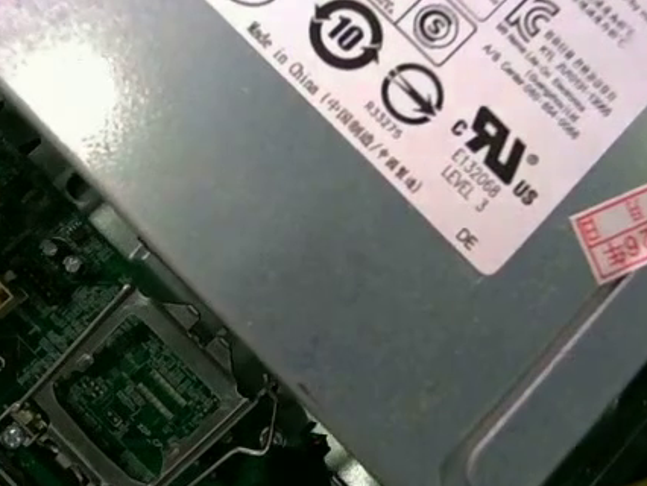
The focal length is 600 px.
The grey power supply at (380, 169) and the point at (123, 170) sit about 0.023 m from each other.
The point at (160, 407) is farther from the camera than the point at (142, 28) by 0.130 m.
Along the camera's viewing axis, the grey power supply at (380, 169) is 0.055 m out.
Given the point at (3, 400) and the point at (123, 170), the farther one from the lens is the point at (3, 400).
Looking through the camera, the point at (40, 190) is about 0.182 m away.
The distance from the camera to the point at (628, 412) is 0.223 m.
